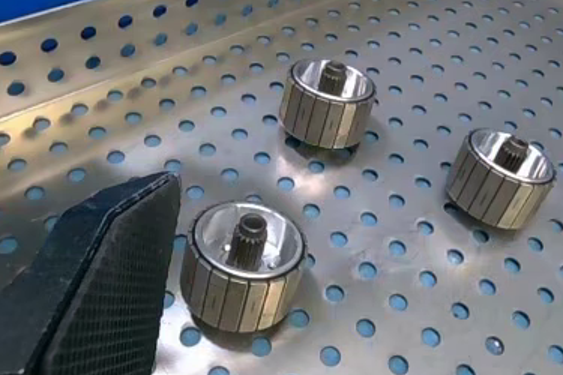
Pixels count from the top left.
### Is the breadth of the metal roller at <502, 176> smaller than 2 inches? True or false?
True.

